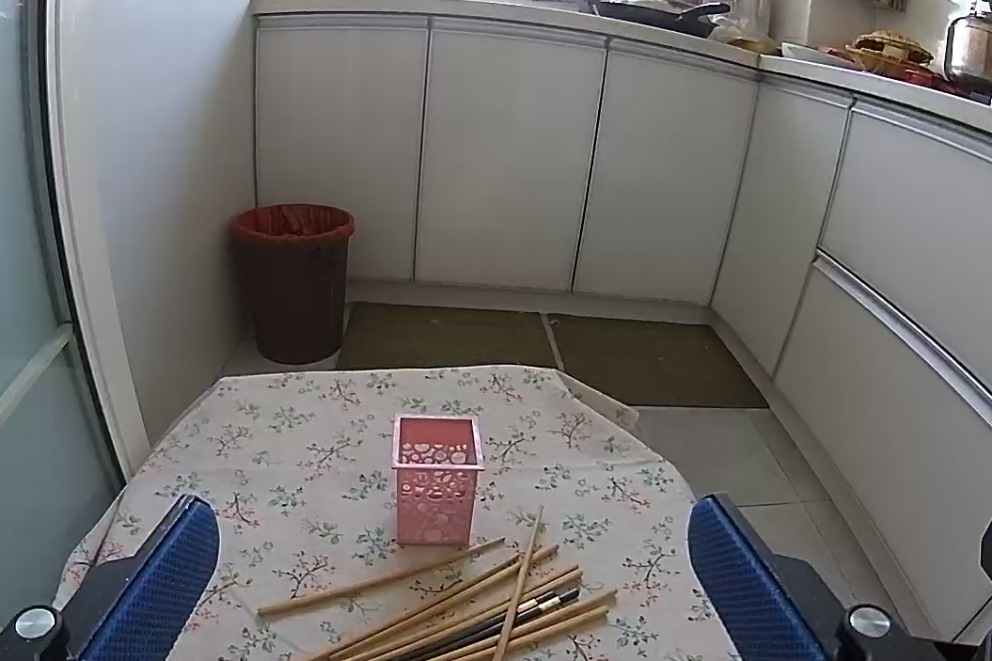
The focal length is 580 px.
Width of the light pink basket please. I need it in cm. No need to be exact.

roughly 7 cm

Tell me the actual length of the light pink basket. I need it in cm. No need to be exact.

roughly 12 cm

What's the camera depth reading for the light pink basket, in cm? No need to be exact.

roughly 48 cm

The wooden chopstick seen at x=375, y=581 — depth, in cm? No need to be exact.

roughly 48 cm

